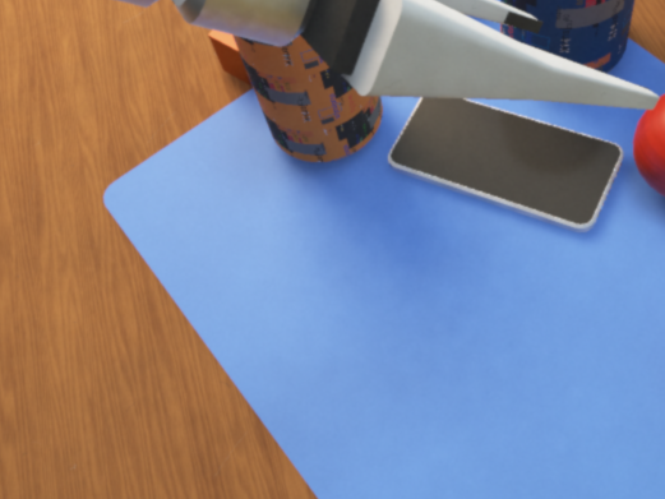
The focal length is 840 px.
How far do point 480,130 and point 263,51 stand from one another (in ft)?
0.525

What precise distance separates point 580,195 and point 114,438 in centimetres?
32.1

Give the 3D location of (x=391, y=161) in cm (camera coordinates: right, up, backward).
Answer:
(3.9, 5.8, -56.1)

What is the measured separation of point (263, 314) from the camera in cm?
53.1

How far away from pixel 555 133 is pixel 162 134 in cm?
27.8

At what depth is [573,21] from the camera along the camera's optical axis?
20.32 inches

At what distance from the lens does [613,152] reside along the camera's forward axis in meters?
0.534

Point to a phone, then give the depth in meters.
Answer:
(508, 161), 0.545 meters

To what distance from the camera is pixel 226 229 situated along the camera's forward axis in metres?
0.567

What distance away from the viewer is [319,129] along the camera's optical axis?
542 millimetres

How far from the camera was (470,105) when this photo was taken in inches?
22.52

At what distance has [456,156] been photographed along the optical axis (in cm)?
55.4

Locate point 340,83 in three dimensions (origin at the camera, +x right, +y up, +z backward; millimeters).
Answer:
(5, 100, -514)

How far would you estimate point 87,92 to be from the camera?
25.74 inches
